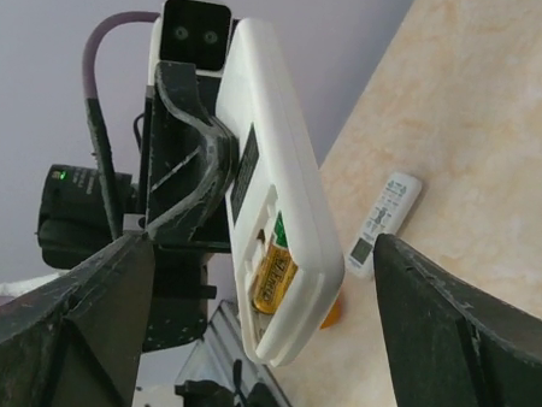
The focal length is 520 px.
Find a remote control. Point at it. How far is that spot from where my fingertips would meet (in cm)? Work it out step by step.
Where the fingertips would meet: pixel (259, 245), depth ≈ 14.9 cm
Remote control: pixel (402, 188), depth ≈ 60.1 cm
Forward = object depth − fingertip depth = 60.1 − 14.9 = 45.2 cm
Right of the fingertips ≈ 15.3 cm
Down from the fingertips ≈ -0.3 cm
Total distance = √(forward² + right² + down²) = √(45.2² + 15.3² + (-0.3)²) = 47.7 cm
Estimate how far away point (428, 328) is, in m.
0.099
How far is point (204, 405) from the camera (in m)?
0.534
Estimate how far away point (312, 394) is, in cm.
60.4
